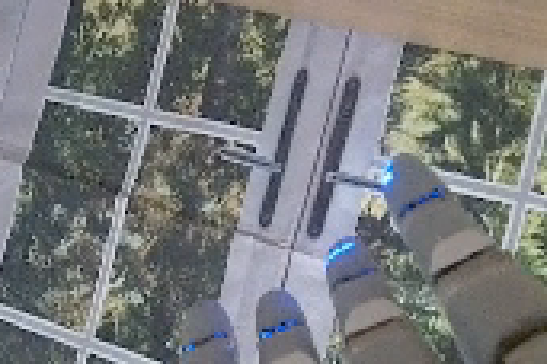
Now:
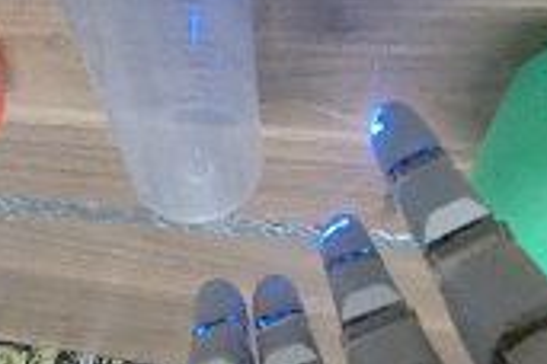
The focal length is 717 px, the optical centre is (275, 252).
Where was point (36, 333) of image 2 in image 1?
out of view
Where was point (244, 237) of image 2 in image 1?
out of view
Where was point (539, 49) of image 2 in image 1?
out of view
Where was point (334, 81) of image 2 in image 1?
out of view
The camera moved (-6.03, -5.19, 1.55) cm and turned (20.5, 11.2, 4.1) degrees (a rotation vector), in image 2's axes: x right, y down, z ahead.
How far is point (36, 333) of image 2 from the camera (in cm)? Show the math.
In image 1: out of view, so can't triangulate
Depth by eye ≈ 59.7 cm
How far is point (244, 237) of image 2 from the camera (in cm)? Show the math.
In image 1: out of view, so can't triangulate
Depth by eye ≈ 35.9 cm
